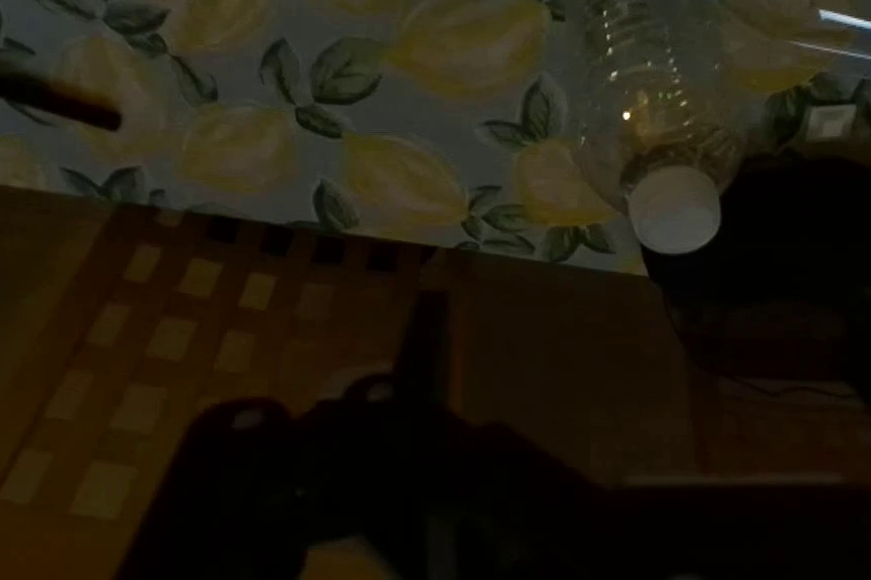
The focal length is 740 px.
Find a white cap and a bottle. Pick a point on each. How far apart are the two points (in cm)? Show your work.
White cap: at (673, 200), depth ≈ 22.3 cm
Bottle: at (659, 145), depth ≈ 23.1 cm
Gap in the image plane ≈ 1.8 cm
Depth gap = 23.1 - 22.3 = 0.8 cm
Total distance = sqrt(gap in the image plane^2 + depth gap^2) = sqrt(1.8^2 + 0.8^2) = 2.0 cm
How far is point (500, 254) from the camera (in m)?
0.514
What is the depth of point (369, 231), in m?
0.505
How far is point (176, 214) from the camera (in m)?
0.726
